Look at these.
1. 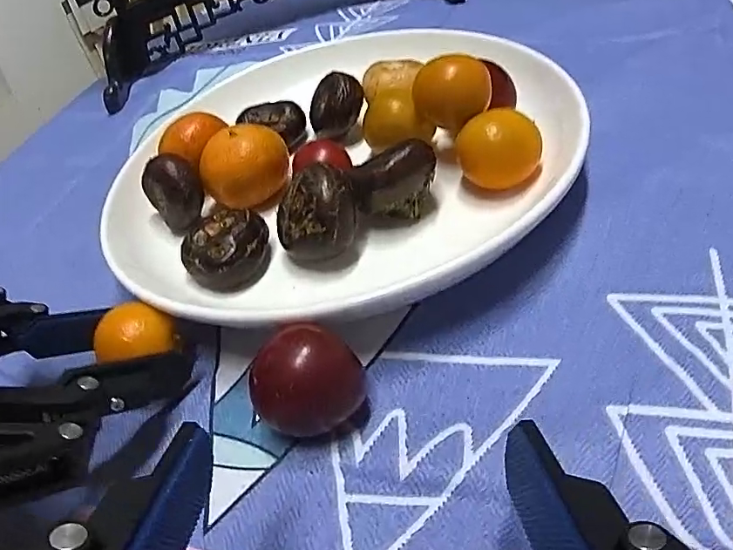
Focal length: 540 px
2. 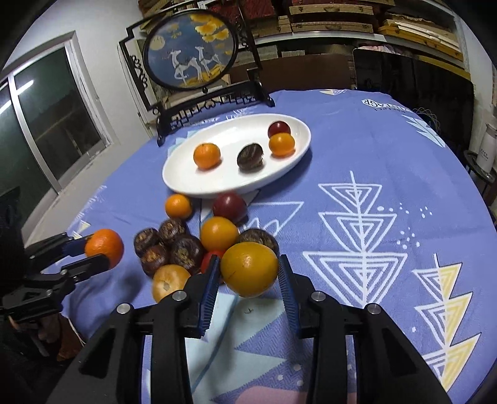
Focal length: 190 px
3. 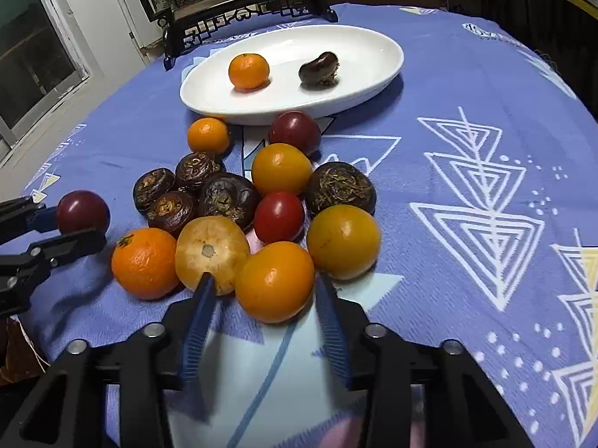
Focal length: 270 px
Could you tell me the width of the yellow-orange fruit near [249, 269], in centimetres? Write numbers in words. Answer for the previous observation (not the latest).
four centimetres
